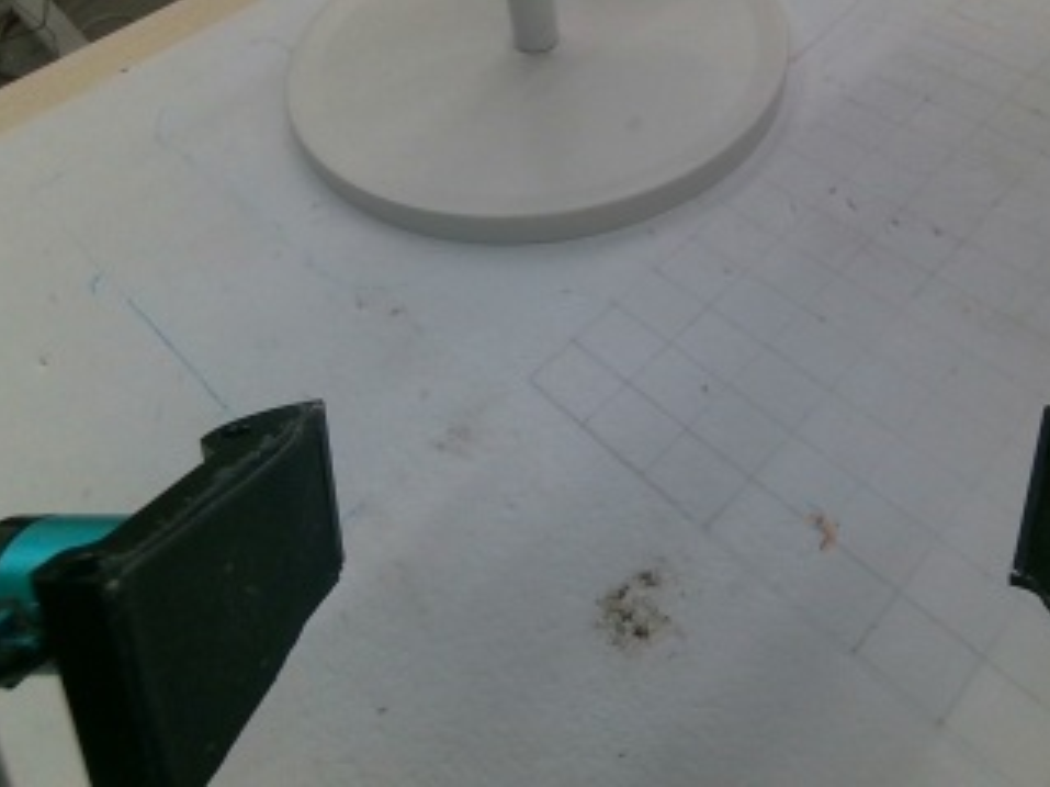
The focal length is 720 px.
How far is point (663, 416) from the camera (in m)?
0.218
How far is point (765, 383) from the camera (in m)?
0.222
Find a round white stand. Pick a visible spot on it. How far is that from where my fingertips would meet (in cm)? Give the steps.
Where the fingertips would meet: at (666, 439), depth ≈ 11.4 cm
Round white stand: at (495, 146), depth ≈ 27.1 cm
Ahead = object depth - fingertip depth = 27.1 - 11.4 = 15.7 cm
Right of the fingertips ≈ -5.2 cm
Down from the fingertips ≈ -10.1 cm
Distance = sqrt(ahead^2 + right^2 + down^2) = sqrt(15.7^2 + (-5.2)^2 + (-10.1)^2) = 19.4 cm
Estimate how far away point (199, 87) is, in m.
0.320
